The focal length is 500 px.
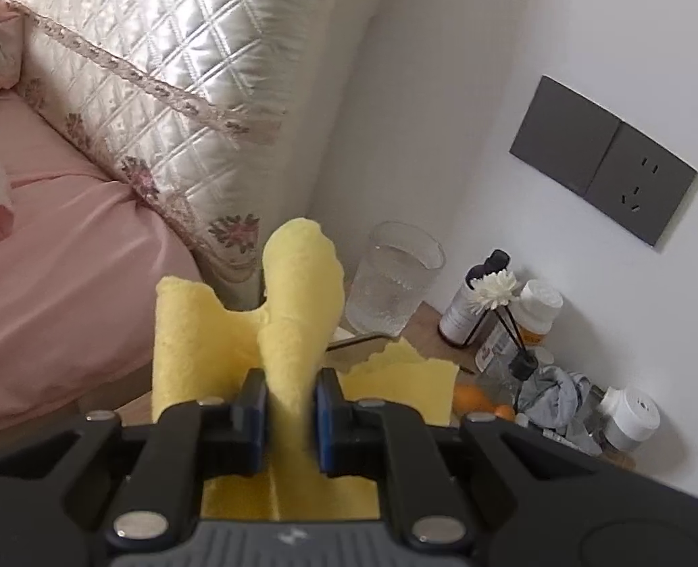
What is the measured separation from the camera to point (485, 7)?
1.374 feet

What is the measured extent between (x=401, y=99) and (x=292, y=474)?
46.1 cm

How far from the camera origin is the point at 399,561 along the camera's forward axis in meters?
0.052

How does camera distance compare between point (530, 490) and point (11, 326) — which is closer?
point (530, 490)

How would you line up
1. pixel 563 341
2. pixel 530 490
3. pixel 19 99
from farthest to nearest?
pixel 19 99 > pixel 563 341 > pixel 530 490

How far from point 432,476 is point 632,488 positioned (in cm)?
3.1

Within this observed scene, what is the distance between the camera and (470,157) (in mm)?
488

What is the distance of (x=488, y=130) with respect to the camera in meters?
0.467

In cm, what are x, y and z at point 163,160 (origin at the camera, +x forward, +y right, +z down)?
(53.1, -20.6, -13.8)

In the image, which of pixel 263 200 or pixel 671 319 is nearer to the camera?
pixel 671 319

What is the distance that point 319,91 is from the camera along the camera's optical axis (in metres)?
0.479

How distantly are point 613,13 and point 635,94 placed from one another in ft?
0.241

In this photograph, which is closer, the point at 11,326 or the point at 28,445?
the point at 28,445

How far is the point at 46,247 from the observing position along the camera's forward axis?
1.421 feet

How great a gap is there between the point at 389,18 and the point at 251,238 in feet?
0.914

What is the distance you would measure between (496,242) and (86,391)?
1.391 feet

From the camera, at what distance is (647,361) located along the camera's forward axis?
1.474ft

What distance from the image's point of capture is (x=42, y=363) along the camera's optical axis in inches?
14.81

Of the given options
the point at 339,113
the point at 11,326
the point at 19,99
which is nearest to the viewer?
the point at 11,326

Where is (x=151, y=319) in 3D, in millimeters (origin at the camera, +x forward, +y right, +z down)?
(467, -191, 37)

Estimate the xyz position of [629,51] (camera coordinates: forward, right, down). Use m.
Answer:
(0.362, 0.252, -0.196)

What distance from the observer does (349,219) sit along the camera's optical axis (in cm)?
59.7

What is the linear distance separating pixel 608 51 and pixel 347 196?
1.091 feet
